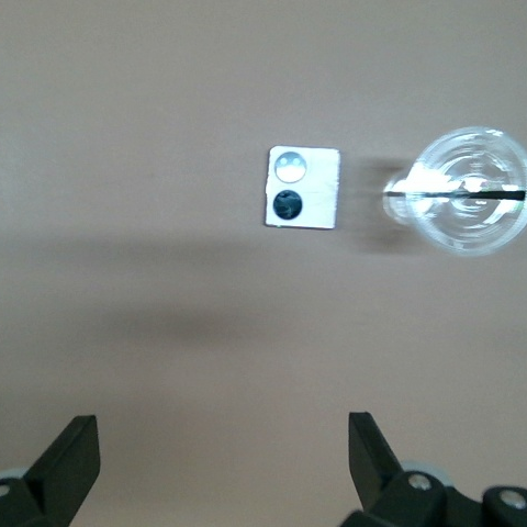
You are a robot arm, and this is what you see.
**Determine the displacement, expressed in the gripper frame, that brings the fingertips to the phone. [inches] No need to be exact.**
Right: 3 inches, up: 4 inches, forward: 12 inches.

